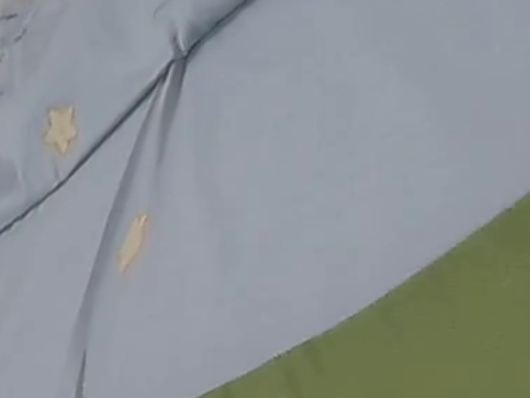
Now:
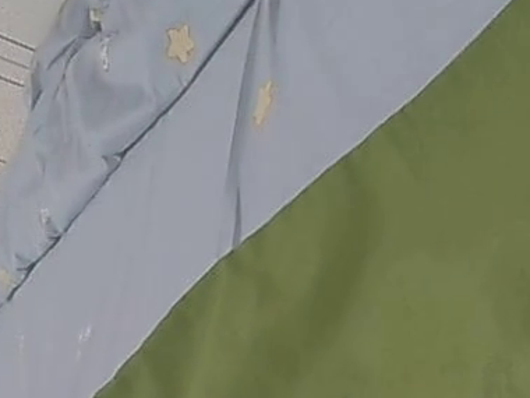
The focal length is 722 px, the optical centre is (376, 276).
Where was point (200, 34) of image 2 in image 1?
[84, 122]
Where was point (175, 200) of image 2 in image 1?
[24, 331]
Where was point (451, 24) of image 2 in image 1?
[386, 219]
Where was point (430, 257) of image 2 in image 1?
out of view
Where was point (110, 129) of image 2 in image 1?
out of view
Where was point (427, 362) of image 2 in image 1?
out of view
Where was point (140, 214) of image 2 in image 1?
out of view
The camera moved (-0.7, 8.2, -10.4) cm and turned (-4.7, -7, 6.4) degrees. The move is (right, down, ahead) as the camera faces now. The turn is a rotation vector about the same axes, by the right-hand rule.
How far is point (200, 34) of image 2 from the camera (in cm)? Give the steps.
In image 1: (84, 122)
Lens distortion: too large to triangulate
Estimated depth: about 61.0 cm
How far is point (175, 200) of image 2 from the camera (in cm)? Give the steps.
In image 1: (24, 331)
Lens distortion: too large to triangulate
Estimated depth: about 57.1 cm
